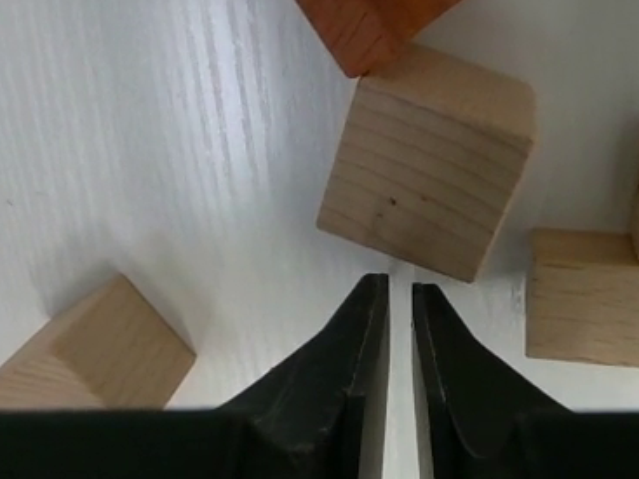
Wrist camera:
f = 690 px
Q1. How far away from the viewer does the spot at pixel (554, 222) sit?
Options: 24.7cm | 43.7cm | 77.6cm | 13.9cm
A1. 13.9cm

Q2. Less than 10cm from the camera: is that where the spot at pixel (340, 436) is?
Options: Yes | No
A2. Yes

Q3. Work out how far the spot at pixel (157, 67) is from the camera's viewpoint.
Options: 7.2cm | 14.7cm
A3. 14.7cm

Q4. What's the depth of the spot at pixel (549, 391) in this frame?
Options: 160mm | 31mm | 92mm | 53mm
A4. 160mm

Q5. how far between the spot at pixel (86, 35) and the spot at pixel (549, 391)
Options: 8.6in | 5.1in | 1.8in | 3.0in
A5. 5.1in

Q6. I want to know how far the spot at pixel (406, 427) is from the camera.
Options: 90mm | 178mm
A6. 178mm

